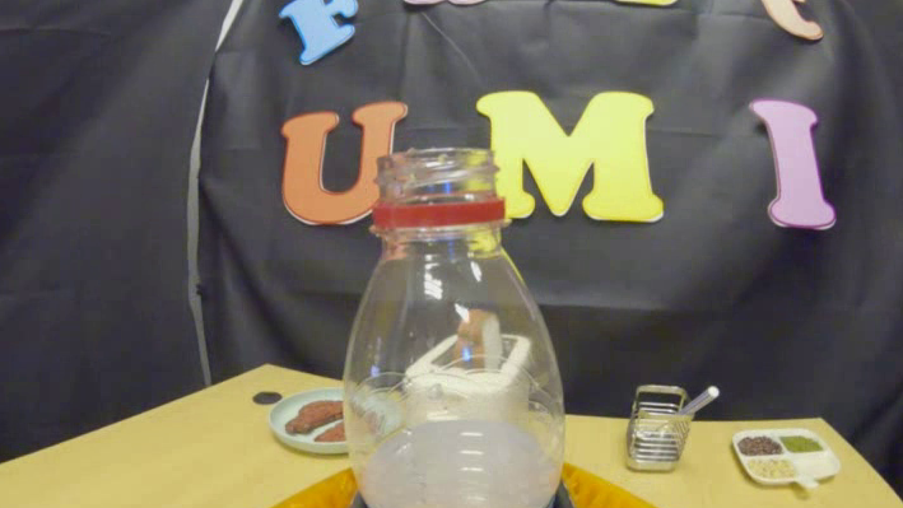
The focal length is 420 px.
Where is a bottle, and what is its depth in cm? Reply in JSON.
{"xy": [455, 406], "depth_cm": 9.2}
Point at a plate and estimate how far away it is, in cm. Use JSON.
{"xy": [302, 441], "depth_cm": 50.5}
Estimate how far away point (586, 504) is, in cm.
10.9
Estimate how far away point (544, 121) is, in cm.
69.5
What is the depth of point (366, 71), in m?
0.821
